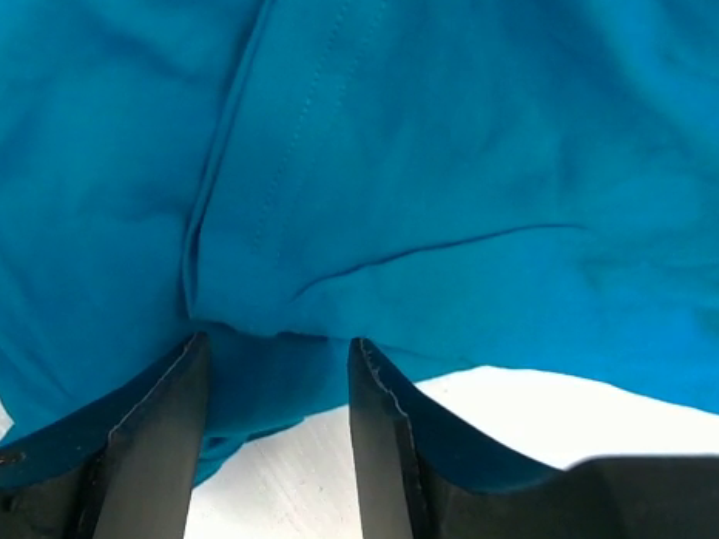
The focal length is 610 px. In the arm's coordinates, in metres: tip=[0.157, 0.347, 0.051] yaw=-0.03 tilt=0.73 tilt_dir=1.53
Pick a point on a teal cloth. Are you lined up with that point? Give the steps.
Teal cloth: at (462, 136)
Going straight down, the gripper lands at: (278, 341)
Offset right in the image ≈ 0.043 m
Offset up in the image ≈ 0.052 m
Image right, in the arm's axes = (cos(yaw), sin(yaw)) = (cos(-0.03), sin(-0.03)) = (1.000, -0.030)
Image up, in the arm's axes = (-sin(yaw), cos(yaw)) = (0.030, 1.000)
Move = offset right × image right + offset up × image up = 0.043 × (1.000, -0.030) + 0.052 × (0.030, 1.000) = (0.045, 0.051) m
Goal = tip + move = (0.157, 0.347) + (0.045, 0.051) = (0.202, 0.398) m
Length of the move = √(0.045² + 0.051²) = 0.068 m
Lined up (within 0.02 m)? 0.068 ≥ 0.02, so no
